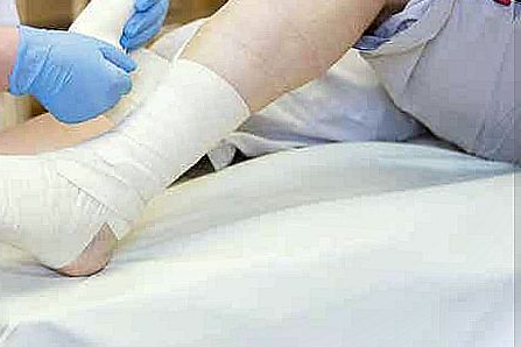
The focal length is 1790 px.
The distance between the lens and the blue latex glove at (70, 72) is 189.1 cm.
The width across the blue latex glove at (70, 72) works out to 9.3 cm.
